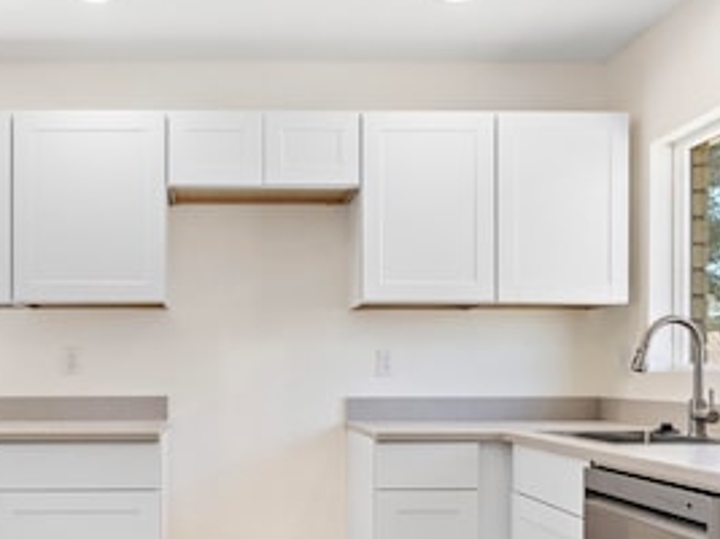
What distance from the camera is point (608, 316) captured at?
3.69m

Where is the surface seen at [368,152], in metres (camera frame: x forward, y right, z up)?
(3.31, 0.01, 0.43)

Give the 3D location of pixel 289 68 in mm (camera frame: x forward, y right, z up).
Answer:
(3654, -319, 832)

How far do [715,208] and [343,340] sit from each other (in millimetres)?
1435

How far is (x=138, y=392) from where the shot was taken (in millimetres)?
3378

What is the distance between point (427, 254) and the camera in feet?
10.9

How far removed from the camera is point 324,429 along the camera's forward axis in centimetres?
350

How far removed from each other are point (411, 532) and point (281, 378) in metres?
0.91

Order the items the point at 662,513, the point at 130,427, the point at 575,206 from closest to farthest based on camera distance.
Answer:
the point at 662,513, the point at 130,427, the point at 575,206

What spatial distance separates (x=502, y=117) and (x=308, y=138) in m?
0.74

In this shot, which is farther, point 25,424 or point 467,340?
point 467,340

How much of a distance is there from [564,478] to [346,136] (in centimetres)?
152

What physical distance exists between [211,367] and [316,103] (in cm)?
120

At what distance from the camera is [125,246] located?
311cm

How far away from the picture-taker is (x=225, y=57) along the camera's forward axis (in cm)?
356

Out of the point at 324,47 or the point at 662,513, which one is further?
the point at 324,47

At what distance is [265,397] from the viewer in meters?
3.48

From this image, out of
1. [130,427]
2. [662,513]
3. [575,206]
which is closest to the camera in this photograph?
[662,513]

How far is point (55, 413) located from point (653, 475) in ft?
7.71

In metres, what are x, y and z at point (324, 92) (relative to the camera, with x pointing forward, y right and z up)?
(3.67, -0.17, 0.73)

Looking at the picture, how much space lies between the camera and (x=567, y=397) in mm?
3702

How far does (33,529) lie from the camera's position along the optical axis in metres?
2.67
